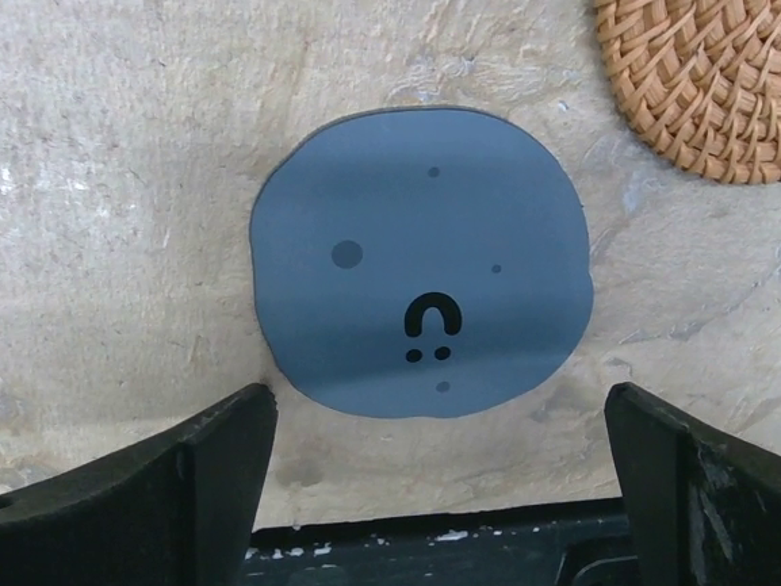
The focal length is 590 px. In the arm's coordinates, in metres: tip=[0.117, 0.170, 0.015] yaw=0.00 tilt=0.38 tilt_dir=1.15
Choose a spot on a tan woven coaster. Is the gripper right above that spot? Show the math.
Tan woven coaster: pixel (764, 84)
Going straight down, the gripper lands at: (434, 372)
Offset right in the picture ≈ 0.072 m
Offset up in the picture ≈ 0.071 m
Picture right, in the arm's axes = (cos(yaw), sin(yaw)) = (cos(0.00), sin(0.00)) = (1.000, 0.000)
Picture up, in the arm's axes = (-sin(yaw), cos(yaw)) = (0.000, 1.000)
Move = offset right × picture right + offset up × picture up = 0.072 × (1.000, 0.000) + 0.071 × (0.000, 1.000) = (0.072, 0.071) m
Goal = tip + move = (0.117, 0.170) + (0.072, 0.071) = (0.189, 0.241) m
Length of the move = √(0.072² + 0.071²) = 0.101 m
Lined up (within 0.02 m)? 0.101 ≥ 0.02, so no
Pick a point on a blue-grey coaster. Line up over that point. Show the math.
Blue-grey coaster: pixel (417, 233)
Going straight down, the gripper lands at: (434, 372)
Offset right in the picture ≈ -0.004 m
Offset up in the picture ≈ 0.040 m
Picture right, in the arm's axes = (cos(yaw), sin(yaw)) = (cos(0.00), sin(0.00)) = (1.000, 0.000)
Picture up, in the arm's axes = (-sin(yaw), cos(yaw)) = (0.000, 1.000)
Move = offset right × picture right + offset up × picture up = -0.004 × (1.000, 0.000) + 0.040 × (0.000, 1.000) = (-0.004, 0.040) m
Goal = tip + move = (0.117, 0.170) + (-0.004, 0.040) = (0.113, 0.210) m
Length of the move = √((-0.004)² + 0.040²) = 0.040 m
Lined up before the move (within 0.02 m)? 0.040 ≥ 0.02, so no
